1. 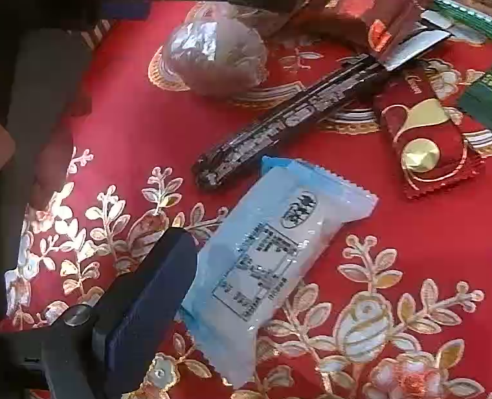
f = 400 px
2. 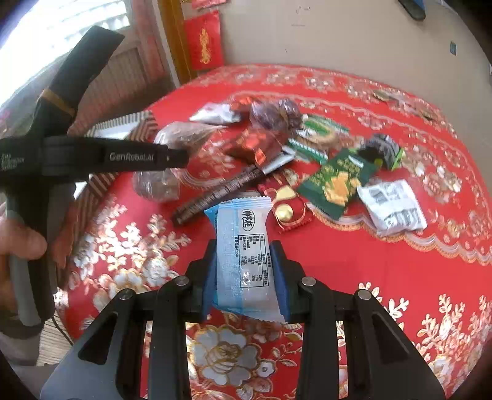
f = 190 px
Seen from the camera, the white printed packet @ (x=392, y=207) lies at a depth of 5.2 in.
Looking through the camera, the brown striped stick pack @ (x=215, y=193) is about 7.0 in away.
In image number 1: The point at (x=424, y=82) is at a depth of 6.2 in.
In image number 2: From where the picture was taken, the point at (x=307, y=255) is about 5.6 in away.
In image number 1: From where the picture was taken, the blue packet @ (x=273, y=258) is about 5.4 in away.
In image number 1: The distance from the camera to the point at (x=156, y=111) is 8.6 in.
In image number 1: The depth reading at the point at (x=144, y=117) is 8.6 in.
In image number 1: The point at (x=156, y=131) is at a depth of 8.3 in.
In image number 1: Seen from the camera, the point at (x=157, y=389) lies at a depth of 5.8 in.
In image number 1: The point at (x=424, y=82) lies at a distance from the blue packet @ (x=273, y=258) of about 4.0 in.
